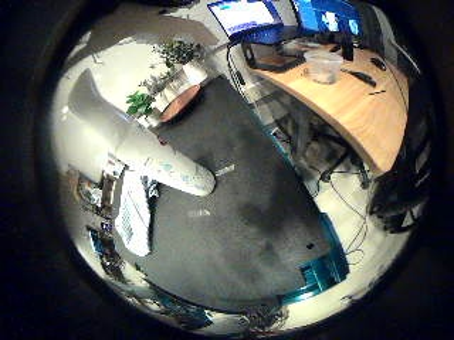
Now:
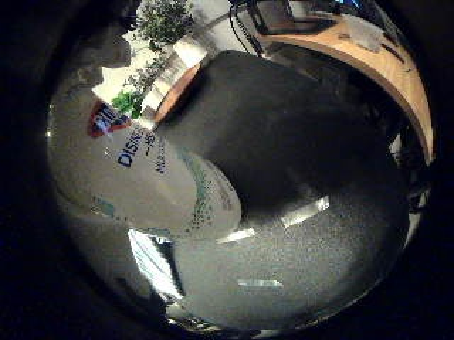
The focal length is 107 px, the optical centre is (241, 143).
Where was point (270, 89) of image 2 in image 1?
[231, 115]
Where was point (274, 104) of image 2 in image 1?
[230, 123]
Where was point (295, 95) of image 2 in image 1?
[240, 120]
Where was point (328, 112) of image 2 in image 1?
[250, 129]
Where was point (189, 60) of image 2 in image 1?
[193, 78]
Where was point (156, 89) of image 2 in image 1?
[164, 96]
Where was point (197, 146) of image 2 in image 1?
[189, 141]
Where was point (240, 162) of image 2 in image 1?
[207, 149]
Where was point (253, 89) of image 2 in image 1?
[224, 113]
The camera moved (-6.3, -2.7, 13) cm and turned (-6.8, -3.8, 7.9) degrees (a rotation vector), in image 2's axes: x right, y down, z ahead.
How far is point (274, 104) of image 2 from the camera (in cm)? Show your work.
In image 1: (230, 123)
Lens distortion: small
With the camera's turn undone = (230, 123) rotated by (6.8, 3.8, -7.9) degrees = (233, 111)
Parallax in x = 233 - 274 = -41 px
Pixels from centre = 233 - 241 = -8 px
Depth = (focal length * move right - pixels from centre * move ahead) / parallax = (107 * (-6.3) - (-8) * 13) / (-41) = (-674.1 - (-104)) / (-41) = -570.1 / (-41) = 13.9 cm
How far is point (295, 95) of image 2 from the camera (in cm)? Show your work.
In image 1: (240, 120)
Lens distortion: too large to triangulate
Depth ~ 11.8 cm
